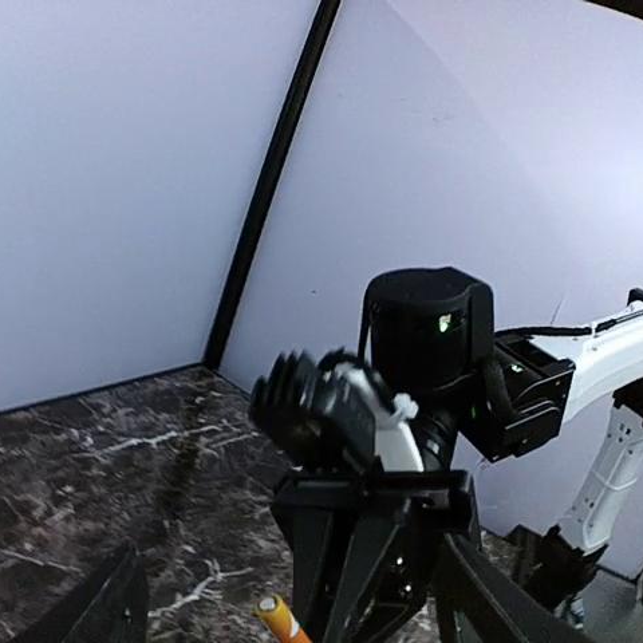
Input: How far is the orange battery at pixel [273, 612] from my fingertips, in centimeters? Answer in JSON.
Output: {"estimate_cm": 4.7}
